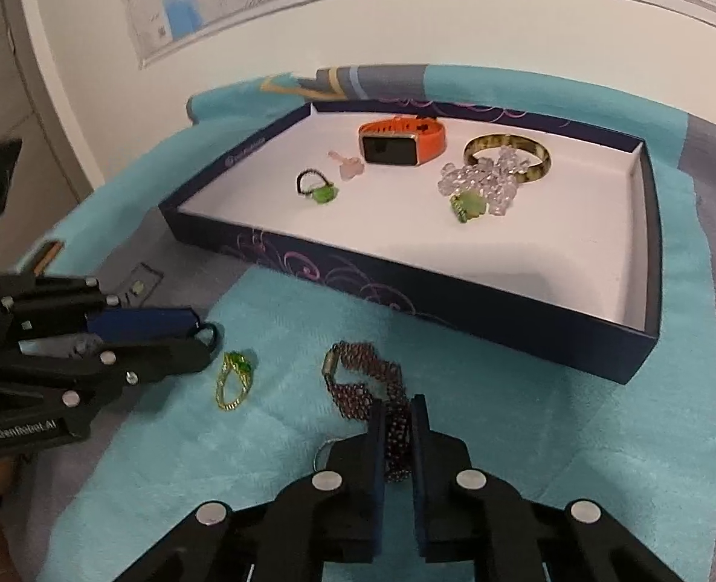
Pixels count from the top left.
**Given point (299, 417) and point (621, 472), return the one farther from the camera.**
Point (299, 417).

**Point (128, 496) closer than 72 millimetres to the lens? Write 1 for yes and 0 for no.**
0

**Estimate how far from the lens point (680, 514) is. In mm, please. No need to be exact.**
72 millimetres.

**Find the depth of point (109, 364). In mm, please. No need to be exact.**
123 millimetres.

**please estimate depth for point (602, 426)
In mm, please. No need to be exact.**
105 millimetres.

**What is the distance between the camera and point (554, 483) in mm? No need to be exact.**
97 millimetres.

